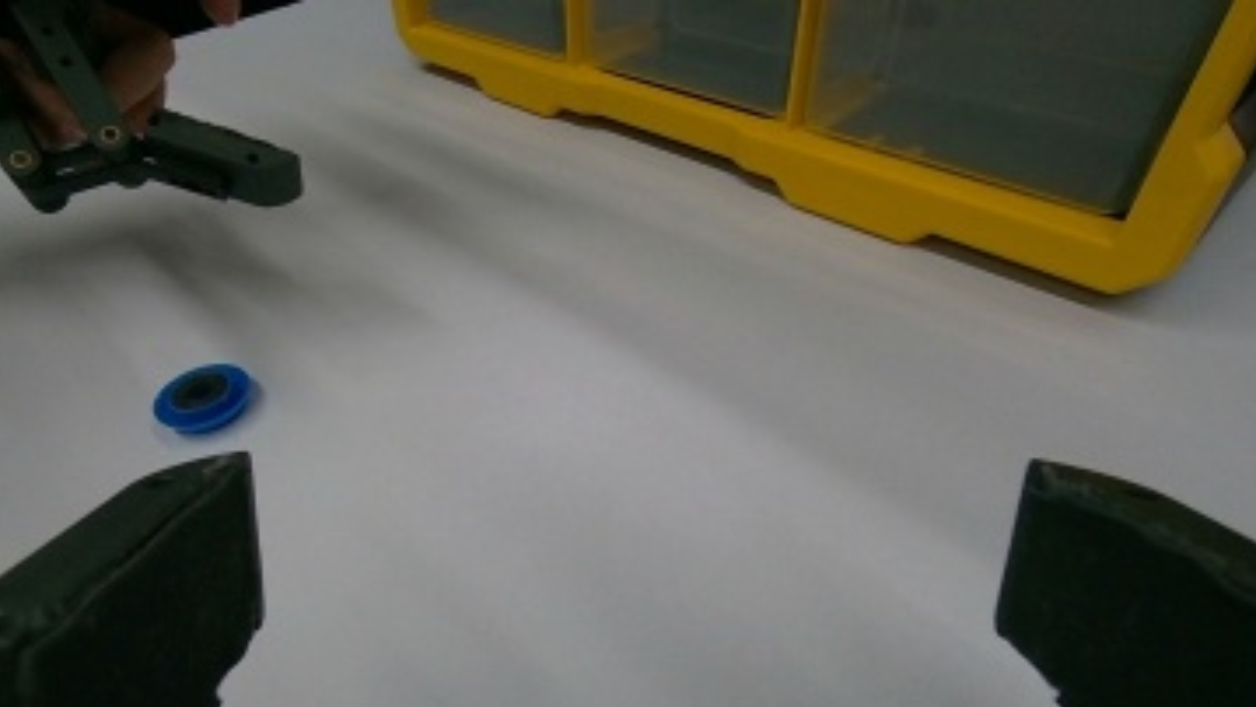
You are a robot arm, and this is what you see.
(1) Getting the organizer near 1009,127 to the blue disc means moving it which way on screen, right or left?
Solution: left
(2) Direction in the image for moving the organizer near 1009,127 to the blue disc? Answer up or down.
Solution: down
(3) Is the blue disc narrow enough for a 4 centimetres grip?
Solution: yes
